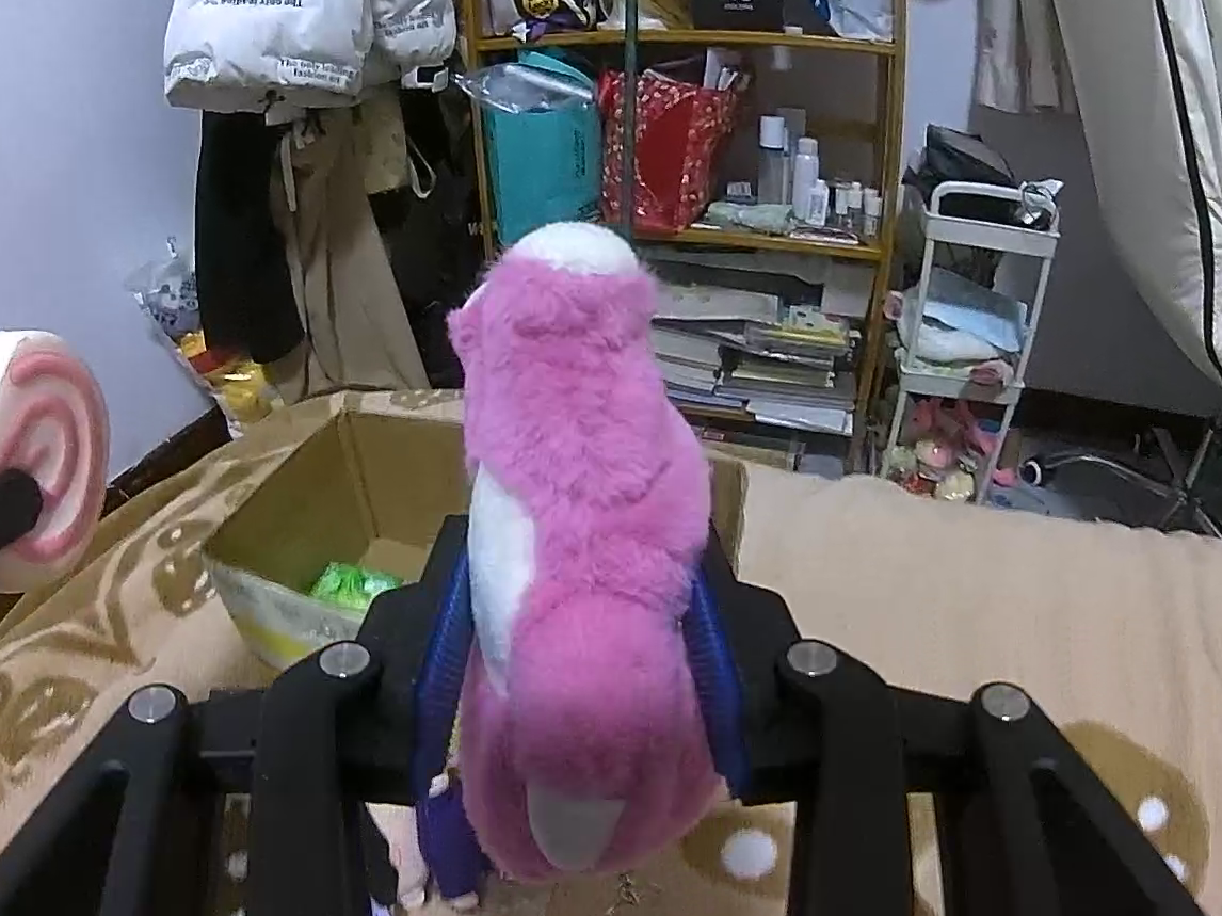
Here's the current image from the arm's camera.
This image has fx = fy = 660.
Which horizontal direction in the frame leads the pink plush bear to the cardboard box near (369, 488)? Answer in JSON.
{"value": "left"}
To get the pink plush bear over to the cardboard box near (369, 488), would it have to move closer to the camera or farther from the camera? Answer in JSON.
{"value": "farther"}
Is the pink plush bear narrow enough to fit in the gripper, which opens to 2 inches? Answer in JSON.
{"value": true}
